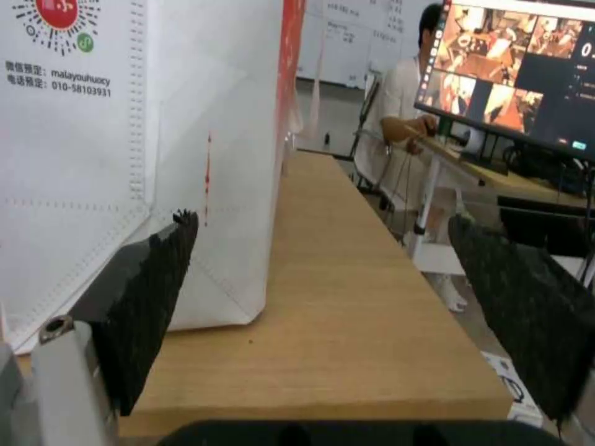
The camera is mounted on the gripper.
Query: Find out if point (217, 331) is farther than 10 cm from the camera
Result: yes
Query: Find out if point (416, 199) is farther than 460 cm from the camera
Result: no
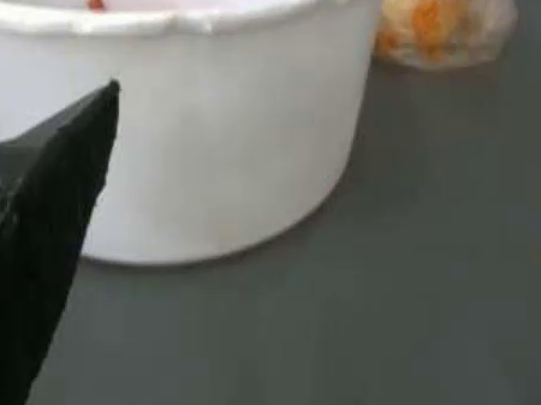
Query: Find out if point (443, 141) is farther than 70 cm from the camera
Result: no
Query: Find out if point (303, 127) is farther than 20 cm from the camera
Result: yes
